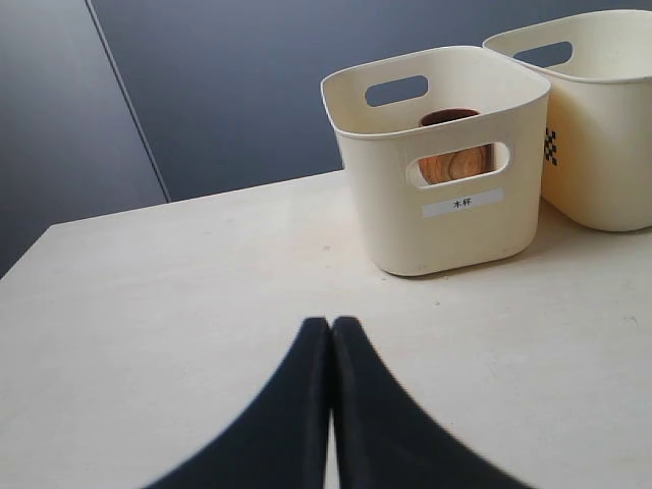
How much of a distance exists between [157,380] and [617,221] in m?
0.436

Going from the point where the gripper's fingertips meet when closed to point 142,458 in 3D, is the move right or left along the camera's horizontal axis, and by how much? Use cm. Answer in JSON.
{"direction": "left", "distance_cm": 13.0}

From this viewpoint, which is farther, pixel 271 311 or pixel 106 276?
pixel 106 276

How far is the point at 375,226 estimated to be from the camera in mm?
461

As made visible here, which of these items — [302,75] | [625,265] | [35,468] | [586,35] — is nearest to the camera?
[35,468]

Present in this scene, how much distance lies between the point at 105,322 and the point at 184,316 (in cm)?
8.8

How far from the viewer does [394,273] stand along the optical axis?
481 mm

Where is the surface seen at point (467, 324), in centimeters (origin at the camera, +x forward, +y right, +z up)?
(41.1, 11.7, -8.4)

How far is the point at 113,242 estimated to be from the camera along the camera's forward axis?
2.185 feet

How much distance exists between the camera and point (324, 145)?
1095 mm

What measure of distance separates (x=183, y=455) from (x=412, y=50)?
0.861 metres

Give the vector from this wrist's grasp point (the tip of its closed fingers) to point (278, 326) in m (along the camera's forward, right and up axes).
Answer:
(0.333, -0.043, -0.063)

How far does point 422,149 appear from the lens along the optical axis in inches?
15.79

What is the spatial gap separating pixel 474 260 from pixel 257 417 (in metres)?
0.421

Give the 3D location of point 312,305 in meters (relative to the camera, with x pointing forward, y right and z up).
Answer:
(0.471, -0.011, -0.078)

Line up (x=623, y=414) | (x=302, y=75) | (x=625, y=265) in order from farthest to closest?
(x=302, y=75) → (x=625, y=265) → (x=623, y=414)

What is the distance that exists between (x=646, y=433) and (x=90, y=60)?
105.4 cm

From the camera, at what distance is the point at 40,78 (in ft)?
3.260

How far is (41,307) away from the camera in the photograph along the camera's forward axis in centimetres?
56.2

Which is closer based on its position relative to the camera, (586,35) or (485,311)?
(485,311)

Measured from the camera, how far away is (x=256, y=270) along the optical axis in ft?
1.776

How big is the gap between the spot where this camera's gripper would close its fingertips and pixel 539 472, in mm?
238

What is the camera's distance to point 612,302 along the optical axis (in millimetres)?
403

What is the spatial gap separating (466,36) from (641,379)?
80.3 cm

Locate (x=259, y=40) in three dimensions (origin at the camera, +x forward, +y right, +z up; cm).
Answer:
(99.3, -12.8, 35.8)

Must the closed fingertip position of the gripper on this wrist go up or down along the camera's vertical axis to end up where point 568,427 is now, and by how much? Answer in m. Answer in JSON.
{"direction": "down", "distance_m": 0.095}

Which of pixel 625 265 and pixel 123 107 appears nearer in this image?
pixel 625 265
